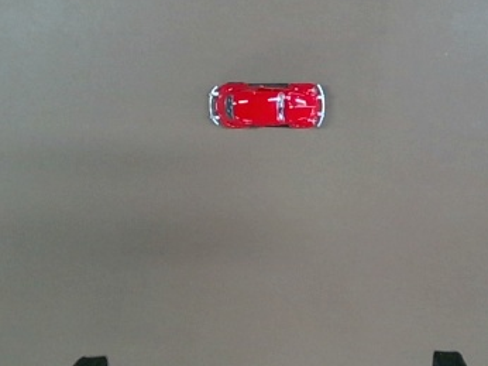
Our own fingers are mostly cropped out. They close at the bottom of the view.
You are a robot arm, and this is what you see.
Pointing the fingers straight at the car located at (x=240, y=105) calls for a shift of 2.2in left and 3.2in up.
